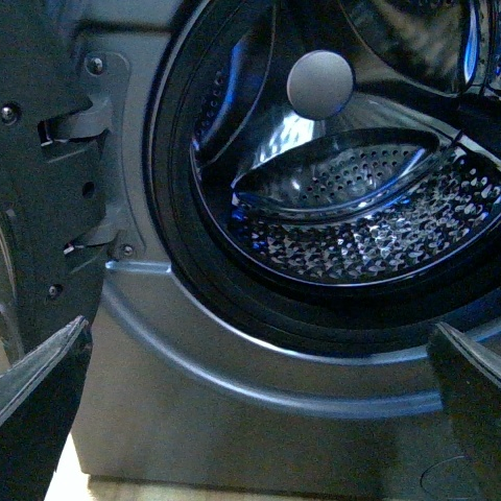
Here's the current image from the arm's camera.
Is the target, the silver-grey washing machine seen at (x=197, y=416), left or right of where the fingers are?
The answer is left.
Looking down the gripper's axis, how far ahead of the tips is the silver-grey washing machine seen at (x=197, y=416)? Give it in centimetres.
23.1 centimeters ahead.
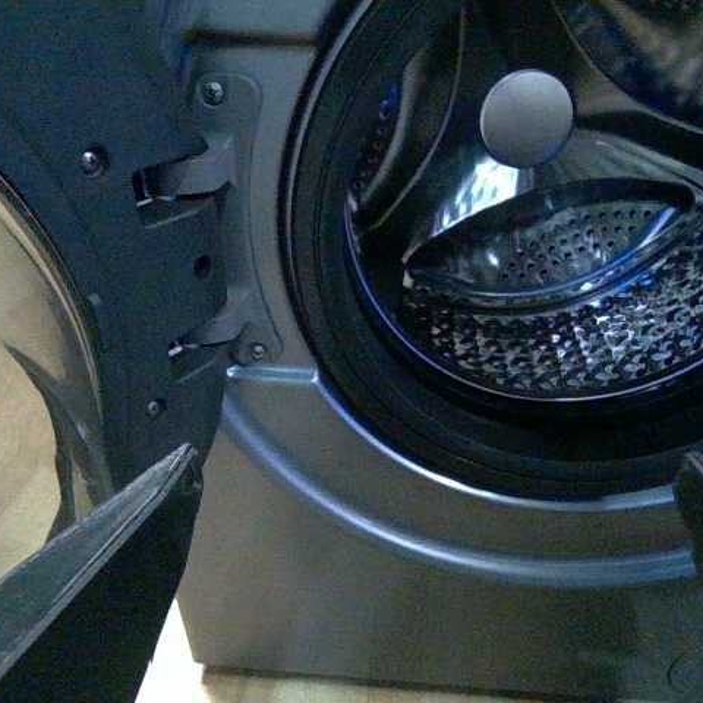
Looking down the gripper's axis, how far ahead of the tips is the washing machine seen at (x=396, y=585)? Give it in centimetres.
22.9 centimeters ahead.
